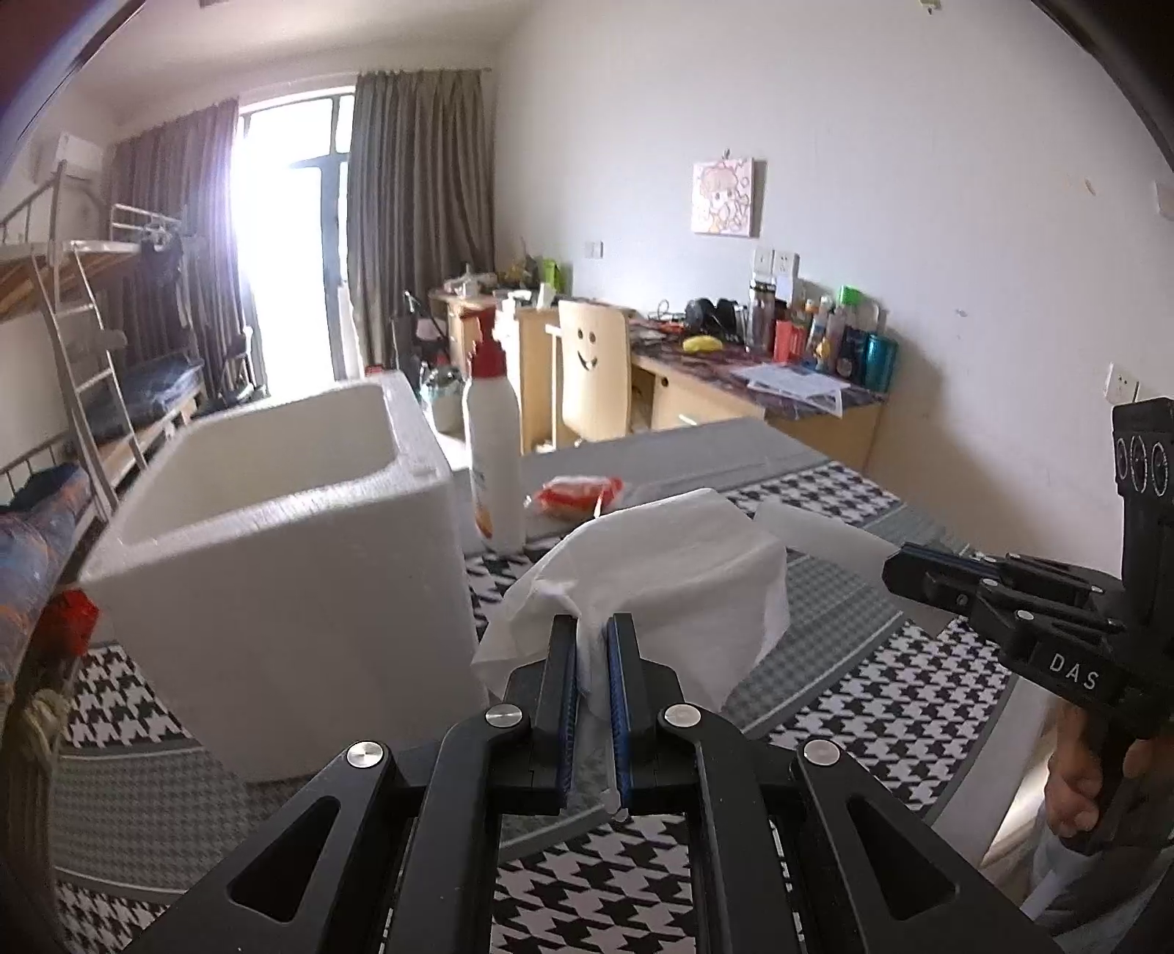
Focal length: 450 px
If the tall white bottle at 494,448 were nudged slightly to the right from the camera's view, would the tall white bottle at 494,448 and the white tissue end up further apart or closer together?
closer together
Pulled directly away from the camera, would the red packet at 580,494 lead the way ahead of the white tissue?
yes
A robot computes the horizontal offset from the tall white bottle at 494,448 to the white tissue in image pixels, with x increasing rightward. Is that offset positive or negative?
positive
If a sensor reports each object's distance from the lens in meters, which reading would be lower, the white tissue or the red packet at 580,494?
the white tissue
